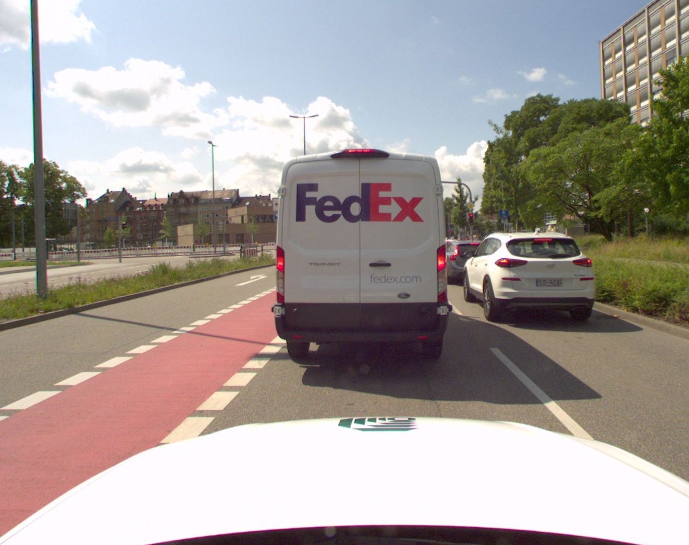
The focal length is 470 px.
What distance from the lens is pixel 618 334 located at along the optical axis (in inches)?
286

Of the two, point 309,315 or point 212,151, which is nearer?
point 309,315

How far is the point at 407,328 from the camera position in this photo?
525 cm

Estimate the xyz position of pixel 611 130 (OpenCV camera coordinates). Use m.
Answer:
(17.46, -9.16, 29.29)

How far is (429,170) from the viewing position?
5312mm

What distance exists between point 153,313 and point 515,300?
7.30m

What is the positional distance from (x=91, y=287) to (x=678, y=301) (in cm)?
1318

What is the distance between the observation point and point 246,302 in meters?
11.8

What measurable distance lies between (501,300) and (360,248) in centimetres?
394

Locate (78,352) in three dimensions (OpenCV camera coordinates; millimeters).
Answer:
(-3697, 1071, 6945)

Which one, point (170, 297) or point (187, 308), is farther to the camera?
point (170, 297)

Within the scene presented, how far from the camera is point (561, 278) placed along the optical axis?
7953 mm

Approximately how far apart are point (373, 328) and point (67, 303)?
27.1 feet

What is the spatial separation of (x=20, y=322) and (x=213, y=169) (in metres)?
47.1

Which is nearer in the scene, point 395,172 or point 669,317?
point 395,172

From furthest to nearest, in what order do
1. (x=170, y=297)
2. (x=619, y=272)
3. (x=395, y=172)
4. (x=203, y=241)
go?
(x=203, y=241), (x=170, y=297), (x=619, y=272), (x=395, y=172)

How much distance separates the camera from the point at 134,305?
11.6 meters

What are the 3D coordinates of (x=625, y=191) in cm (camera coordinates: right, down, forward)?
(1675, -477, 2689)

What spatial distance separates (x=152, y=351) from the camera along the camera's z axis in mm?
6767

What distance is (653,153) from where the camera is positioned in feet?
54.1

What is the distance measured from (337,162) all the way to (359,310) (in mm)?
1671

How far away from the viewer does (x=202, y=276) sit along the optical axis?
59.4 feet

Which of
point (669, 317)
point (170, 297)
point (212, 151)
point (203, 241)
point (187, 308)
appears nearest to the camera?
point (669, 317)
